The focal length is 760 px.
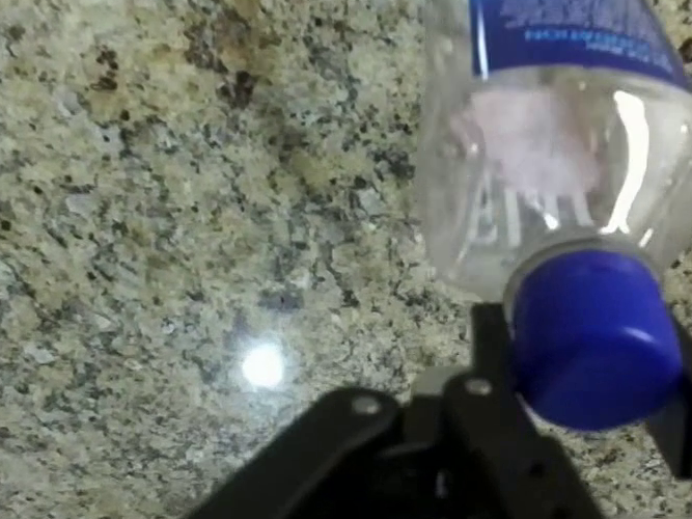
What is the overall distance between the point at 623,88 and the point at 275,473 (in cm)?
10.6

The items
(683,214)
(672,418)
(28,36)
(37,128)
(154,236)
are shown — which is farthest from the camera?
(154,236)

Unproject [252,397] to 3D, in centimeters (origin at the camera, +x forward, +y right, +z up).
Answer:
(40.7, -4.8, -7.3)

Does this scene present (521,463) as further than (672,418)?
No

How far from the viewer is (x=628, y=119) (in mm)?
154

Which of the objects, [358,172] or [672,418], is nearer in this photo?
[672,418]

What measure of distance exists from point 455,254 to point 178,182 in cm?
19.2

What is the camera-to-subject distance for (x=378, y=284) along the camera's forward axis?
355 mm

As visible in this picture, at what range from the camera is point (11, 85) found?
319mm

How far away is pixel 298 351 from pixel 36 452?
0.570ft

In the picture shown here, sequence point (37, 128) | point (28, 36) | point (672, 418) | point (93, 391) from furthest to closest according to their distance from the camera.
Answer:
point (93, 391), point (37, 128), point (28, 36), point (672, 418)

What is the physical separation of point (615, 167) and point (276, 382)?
273mm

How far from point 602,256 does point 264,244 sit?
219 millimetres

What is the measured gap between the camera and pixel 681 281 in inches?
13.13

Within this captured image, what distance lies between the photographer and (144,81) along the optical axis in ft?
1.021

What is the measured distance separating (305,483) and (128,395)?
0.333m

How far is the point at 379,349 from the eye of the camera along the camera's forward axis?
379mm

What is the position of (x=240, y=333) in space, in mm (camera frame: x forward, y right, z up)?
(382, -51, -37)

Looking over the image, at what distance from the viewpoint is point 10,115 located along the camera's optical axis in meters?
0.326

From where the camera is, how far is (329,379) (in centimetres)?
39.3

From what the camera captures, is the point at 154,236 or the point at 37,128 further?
the point at 154,236

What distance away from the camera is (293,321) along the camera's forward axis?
14.73 inches

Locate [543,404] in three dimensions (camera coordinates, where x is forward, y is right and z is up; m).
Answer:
(0.142, 0.038, -0.028)
